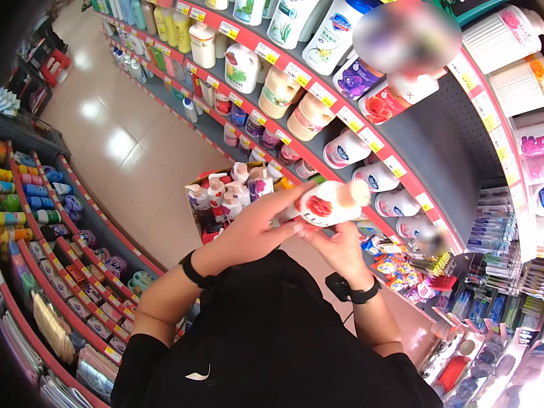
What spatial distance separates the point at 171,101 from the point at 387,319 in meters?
1.543

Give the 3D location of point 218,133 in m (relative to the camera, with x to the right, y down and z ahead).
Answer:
(-0.342, -0.437, 1.233)

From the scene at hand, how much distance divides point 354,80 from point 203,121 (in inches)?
43.86

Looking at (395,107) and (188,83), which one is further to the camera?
(188,83)

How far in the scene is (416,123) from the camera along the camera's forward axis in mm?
418

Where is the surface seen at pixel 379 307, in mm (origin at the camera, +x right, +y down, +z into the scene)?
(199, 198, 322)

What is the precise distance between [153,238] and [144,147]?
665mm

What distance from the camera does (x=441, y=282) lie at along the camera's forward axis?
3.715 ft

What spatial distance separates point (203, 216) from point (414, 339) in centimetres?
286.8

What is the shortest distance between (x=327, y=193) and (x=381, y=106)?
0.822 ft

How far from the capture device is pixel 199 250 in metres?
0.290

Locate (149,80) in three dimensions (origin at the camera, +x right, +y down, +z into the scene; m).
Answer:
(-0.945, -0.900, 1.156)

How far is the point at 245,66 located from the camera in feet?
1.660

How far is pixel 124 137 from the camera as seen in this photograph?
50.89 inches

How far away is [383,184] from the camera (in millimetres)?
581

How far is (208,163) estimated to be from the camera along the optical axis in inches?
50.32

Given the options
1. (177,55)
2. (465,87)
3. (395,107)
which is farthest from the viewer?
(177,55)

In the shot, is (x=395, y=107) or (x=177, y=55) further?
(x=177, y=55)

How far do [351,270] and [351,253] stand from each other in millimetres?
31

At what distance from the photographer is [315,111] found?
52.5 cm

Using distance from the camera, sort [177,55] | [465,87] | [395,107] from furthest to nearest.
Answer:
[177,55] > [395,107] > [465,87]

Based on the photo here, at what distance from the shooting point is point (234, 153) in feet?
4.181
